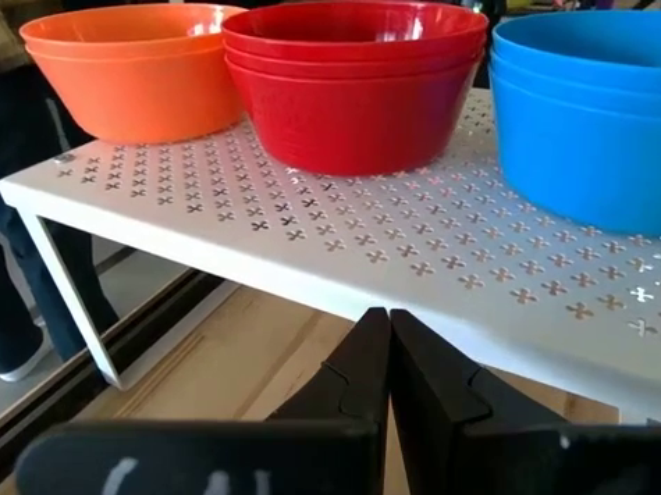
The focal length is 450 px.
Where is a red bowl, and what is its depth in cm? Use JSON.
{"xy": [340, 127], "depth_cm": 18.7}
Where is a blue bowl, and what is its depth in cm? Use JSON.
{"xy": [633, 174], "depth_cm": 15.0}
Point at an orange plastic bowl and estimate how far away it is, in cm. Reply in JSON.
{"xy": [148, 99], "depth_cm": 22.1}
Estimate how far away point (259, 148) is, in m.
0.247
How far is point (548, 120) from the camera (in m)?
0.158
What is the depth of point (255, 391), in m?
0.308
